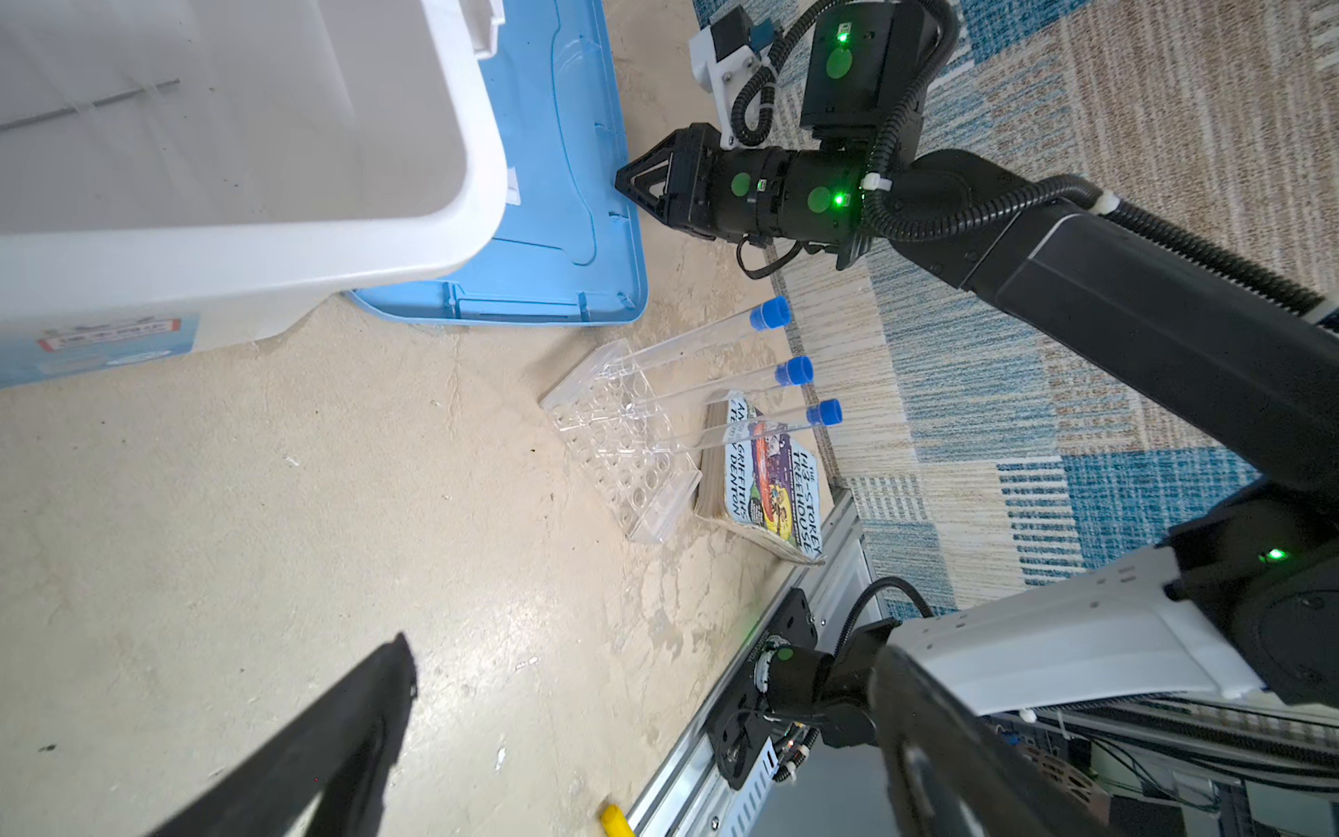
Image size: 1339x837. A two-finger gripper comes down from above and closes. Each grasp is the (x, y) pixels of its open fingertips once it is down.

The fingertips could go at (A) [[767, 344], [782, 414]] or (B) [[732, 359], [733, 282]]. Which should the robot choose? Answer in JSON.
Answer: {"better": "B", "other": "misses"}

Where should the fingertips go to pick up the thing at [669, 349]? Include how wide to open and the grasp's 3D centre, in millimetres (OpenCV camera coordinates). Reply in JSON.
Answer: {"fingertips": [[725, 291], [747, 359]], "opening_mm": 42, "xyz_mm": [58, -45, 290]}

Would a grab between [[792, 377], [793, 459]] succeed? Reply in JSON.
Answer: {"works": true}

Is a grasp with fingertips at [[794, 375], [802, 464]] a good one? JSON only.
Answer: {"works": true}

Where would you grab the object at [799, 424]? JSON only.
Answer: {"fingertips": [[790, 386], [792, 450]]}

